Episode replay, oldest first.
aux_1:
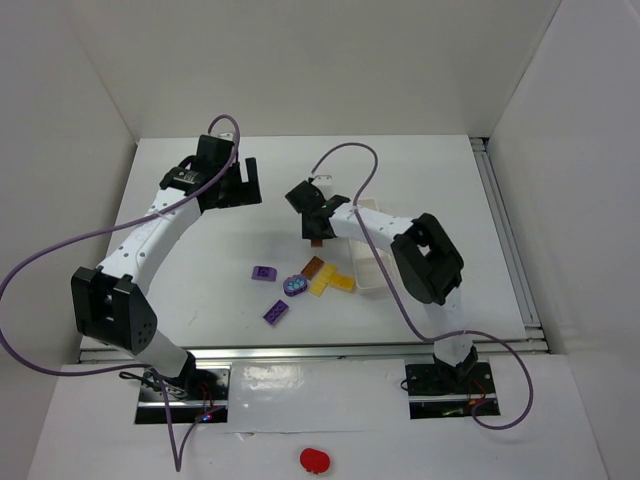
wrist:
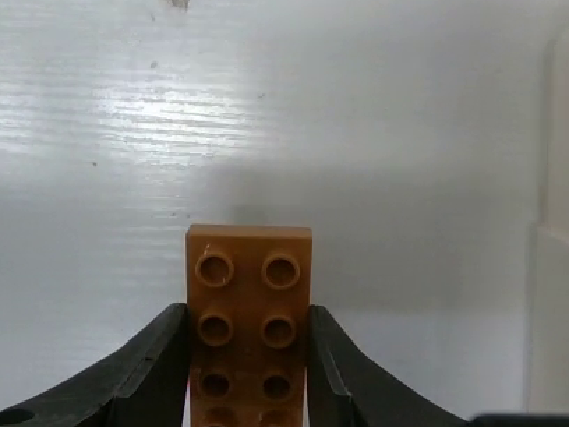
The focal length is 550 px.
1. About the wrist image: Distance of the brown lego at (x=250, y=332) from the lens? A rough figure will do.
139 mm
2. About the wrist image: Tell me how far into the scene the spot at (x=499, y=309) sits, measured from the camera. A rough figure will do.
174 mm
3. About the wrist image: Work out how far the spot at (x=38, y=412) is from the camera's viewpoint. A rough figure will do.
74 mm
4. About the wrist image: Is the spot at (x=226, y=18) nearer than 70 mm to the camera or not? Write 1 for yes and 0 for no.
0
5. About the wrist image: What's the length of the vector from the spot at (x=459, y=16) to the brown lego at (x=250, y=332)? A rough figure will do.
105 mm
